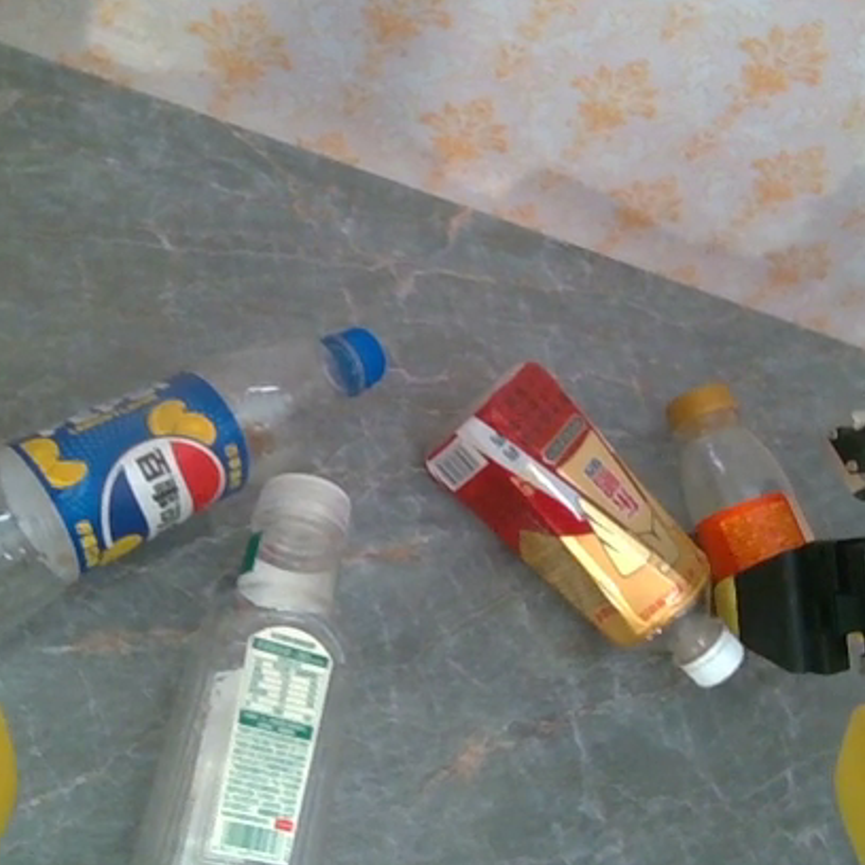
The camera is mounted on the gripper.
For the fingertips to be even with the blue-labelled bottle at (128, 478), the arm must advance 19.2cm.
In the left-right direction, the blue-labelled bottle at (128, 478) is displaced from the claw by 10.7cm left.
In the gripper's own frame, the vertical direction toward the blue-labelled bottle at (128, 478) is down.
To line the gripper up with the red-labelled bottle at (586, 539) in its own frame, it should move 7.5cm right and 14.2cm down.
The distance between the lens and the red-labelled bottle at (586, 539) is 38.7cm.
